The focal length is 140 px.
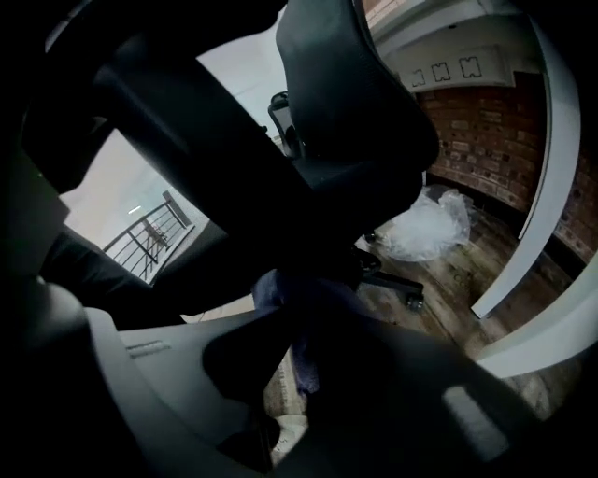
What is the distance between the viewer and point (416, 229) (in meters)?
0.52

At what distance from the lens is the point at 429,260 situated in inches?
17.27

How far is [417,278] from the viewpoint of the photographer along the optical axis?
0.43 meters

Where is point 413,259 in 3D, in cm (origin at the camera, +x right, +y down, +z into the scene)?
(45.0, 8.1, 47.7)

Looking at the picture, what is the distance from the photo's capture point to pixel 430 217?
1.623 feet

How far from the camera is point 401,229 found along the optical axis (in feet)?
1.93

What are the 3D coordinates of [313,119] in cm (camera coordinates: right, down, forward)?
(3.3, -31.3, 30.6)

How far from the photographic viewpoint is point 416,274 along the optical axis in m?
0.44

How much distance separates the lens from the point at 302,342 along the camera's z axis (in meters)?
0.10

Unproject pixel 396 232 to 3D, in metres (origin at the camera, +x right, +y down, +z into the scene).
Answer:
(0.452, -0.028, 0.595)

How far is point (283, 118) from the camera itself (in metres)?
1.16

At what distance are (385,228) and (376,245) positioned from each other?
0.383 ft

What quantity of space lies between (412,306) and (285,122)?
5.599ft

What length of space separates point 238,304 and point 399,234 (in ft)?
2.96

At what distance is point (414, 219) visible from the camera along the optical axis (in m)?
0.56
